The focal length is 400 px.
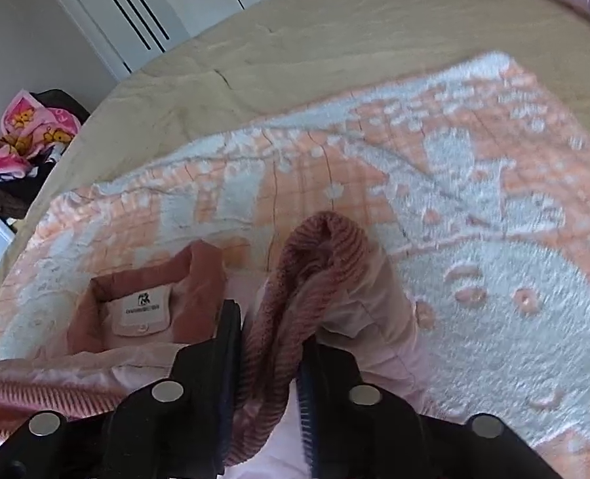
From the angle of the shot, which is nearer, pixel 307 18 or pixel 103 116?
pixel 307 18

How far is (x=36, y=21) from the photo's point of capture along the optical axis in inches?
87.05

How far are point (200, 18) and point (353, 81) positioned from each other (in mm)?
2076

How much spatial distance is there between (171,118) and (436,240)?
0.72m

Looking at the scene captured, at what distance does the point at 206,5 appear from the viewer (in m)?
2.16

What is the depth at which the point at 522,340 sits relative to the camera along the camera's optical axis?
0.26 meters

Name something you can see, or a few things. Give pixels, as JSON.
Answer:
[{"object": "ribbed hem", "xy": [303, 271]}]

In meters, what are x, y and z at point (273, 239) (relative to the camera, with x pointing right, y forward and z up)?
(-0.024, 0.459, 0.000)

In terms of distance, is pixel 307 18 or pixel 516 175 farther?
pixel 307 18

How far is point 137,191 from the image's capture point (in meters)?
0.65

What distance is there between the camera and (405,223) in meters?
0.39

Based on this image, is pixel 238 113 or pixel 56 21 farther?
pixel 56 21

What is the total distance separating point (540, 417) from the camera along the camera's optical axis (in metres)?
0.22

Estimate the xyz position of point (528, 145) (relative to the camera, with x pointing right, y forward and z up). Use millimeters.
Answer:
(253, 373, 96)

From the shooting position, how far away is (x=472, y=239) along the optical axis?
0.34 meters

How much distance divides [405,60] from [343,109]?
160 mm

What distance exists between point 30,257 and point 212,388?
83.9 centimetres

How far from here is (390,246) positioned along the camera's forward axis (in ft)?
1.25
